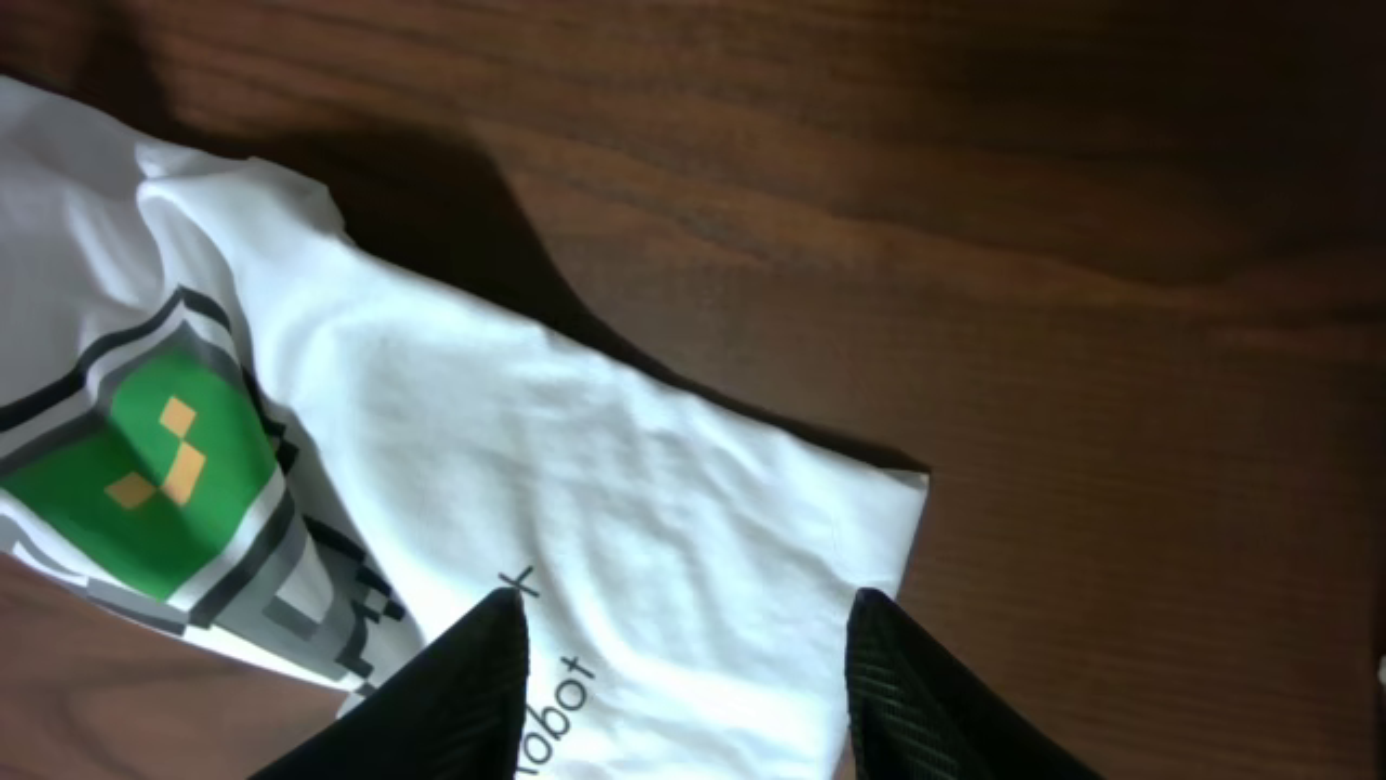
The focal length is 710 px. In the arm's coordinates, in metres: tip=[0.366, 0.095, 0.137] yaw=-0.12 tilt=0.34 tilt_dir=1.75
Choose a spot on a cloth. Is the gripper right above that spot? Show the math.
Cloth: at (315, 447)
Spot straight below the gripper: (734, 447)
Offset right in the picture ≈ -0.138 m
Offset up in the picture ≈ 0.000 m
Picture right, in the arm's axes = (cos(yaw), sin(yaw)) = (cos(-0.12), sin(-0.12)) = (0.993, -0.120)
Picture up, in the arm's axes = (-sin(yaw), cos(yaw)) = (0.120, 0.993)
Move = offset right · picture right + offset up · picture up = -0.138 · (0.993, -0.120) + 0.000 · (0.120, 0.993) = (-0.137, 0.017) m
Target = tip + move = (0.366, 0.095) + (-0.137, 0.017) = (0.229, 0.112) m
Distance to move = √((-0.137)² + 0.017²) = 0.138 m
Lined up (within 0.02 m)? 0.138 ≥ 0.02, so no
